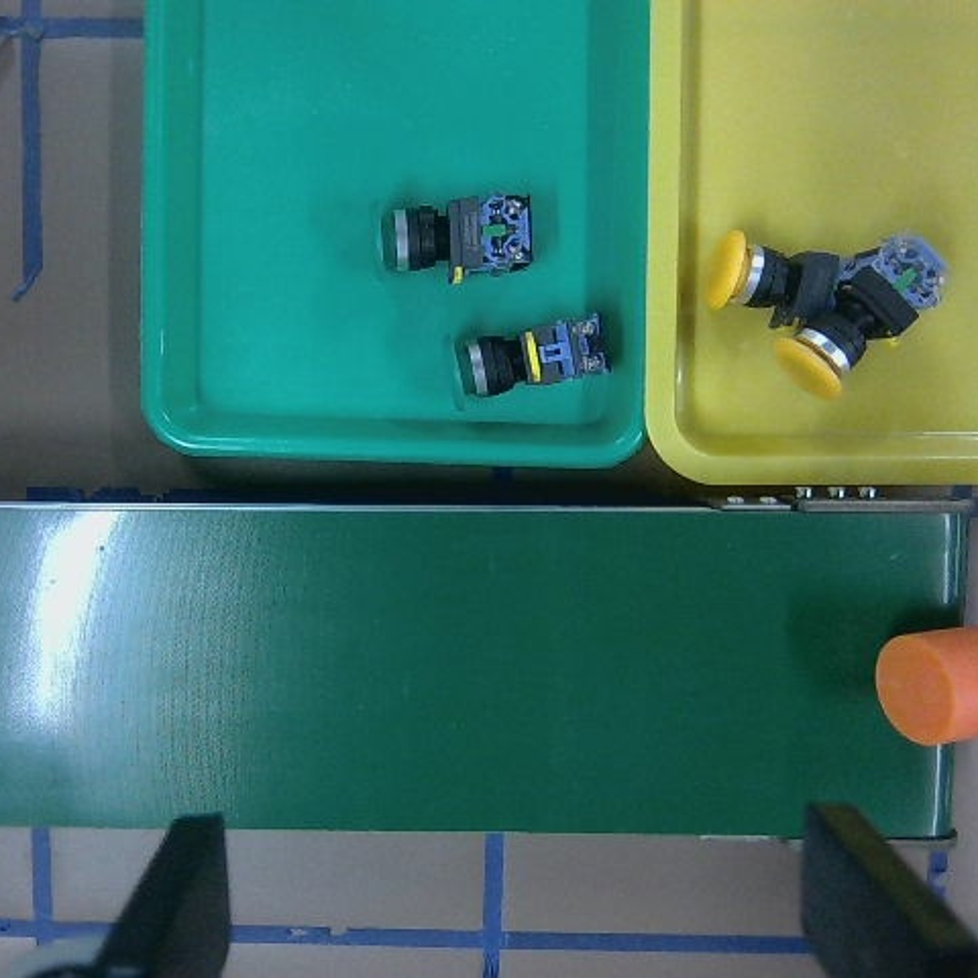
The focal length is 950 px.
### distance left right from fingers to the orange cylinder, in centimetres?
20.6 right

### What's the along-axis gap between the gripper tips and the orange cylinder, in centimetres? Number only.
23.8

